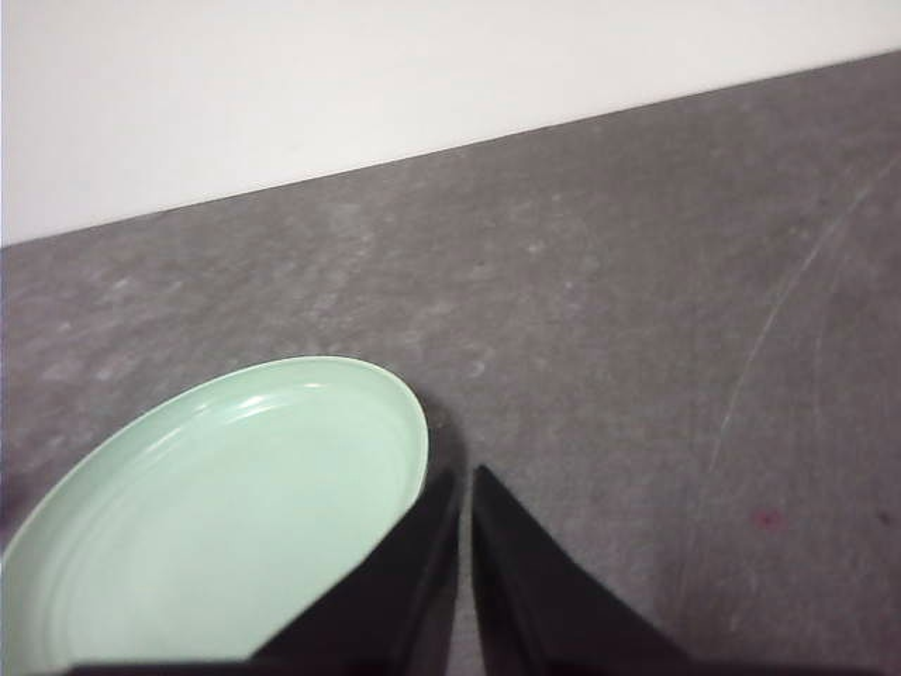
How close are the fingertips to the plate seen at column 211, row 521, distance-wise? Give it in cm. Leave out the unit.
22.3
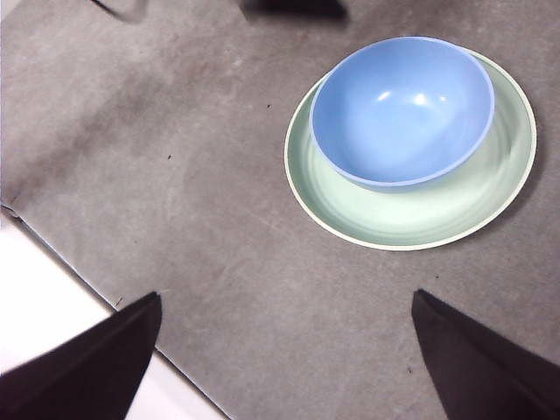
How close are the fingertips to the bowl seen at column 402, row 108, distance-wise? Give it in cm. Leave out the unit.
29.1
